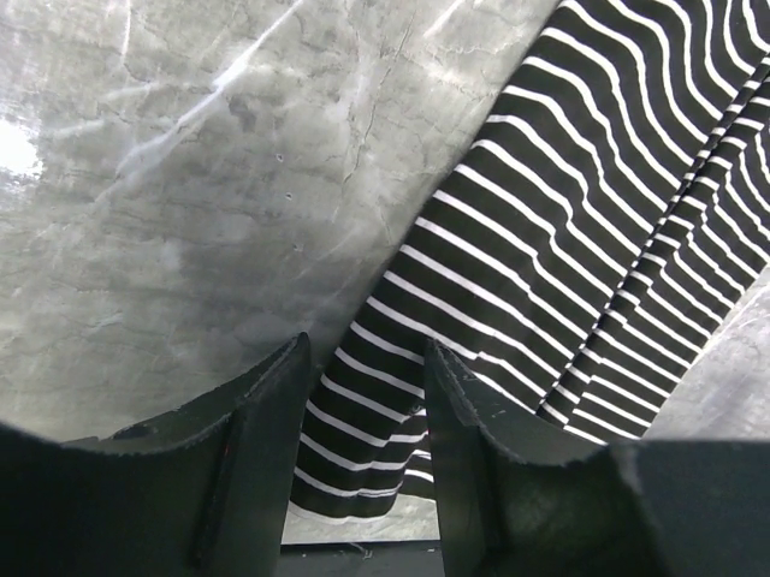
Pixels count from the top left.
From the fingertips, the distance to the striped cloth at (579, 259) comes to 9.2 cm.
